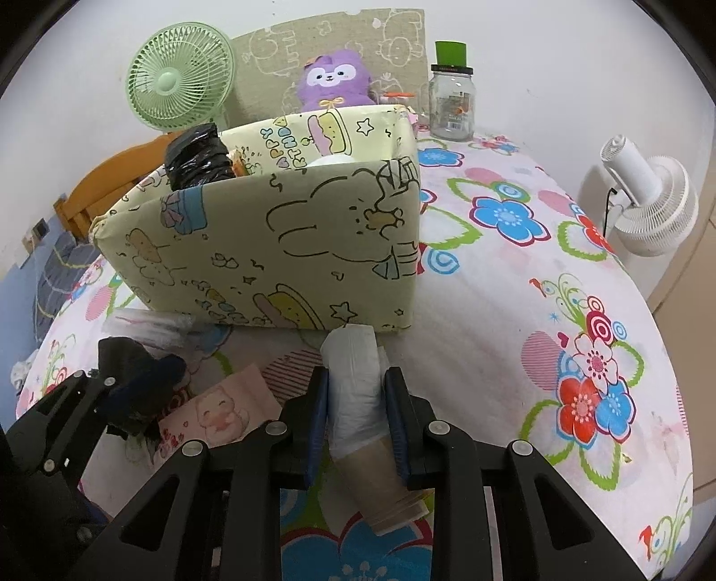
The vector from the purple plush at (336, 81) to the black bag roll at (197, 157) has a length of 37.8 cm.
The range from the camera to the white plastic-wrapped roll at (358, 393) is 10.8 cm.
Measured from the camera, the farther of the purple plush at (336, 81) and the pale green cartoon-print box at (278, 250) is the purple plush.
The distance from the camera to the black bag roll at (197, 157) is 13.9 cm.
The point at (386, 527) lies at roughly 8.5 cm from the camera.
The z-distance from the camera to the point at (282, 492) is 10.4 cm.
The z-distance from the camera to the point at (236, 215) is 9.7 cm.
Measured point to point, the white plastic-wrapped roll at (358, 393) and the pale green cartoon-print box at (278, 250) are 6.8 cm apart.
